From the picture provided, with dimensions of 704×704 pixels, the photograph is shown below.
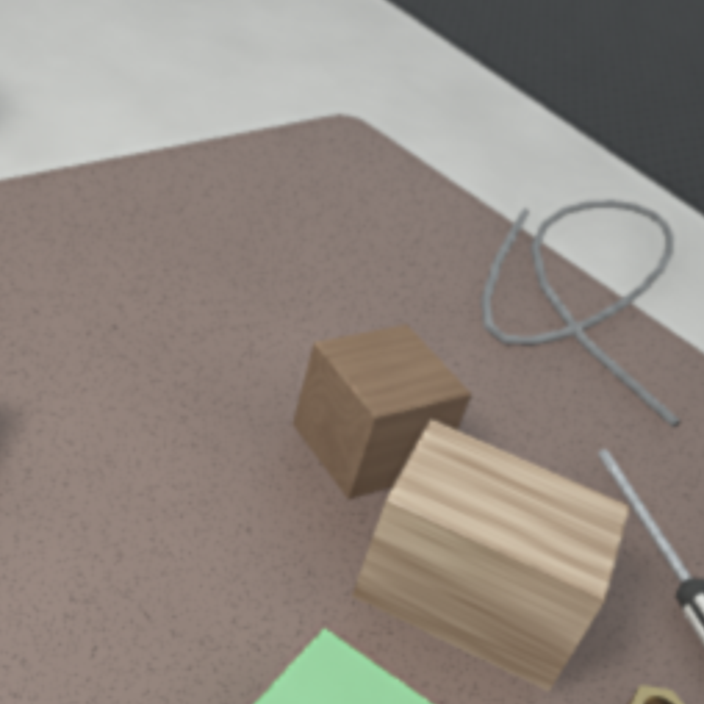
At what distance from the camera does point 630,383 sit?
1.638ft

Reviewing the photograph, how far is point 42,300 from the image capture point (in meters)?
0.453

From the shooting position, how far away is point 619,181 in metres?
0.686

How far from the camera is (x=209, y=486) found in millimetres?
387

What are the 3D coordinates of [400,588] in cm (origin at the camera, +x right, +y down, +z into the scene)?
(1.6, 8.0, 35.0)

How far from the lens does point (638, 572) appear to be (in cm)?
40.5

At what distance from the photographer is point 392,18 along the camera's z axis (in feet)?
2.740

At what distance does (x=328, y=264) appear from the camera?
1.735ft

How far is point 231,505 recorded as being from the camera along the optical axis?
0.382 m

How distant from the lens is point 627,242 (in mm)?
622
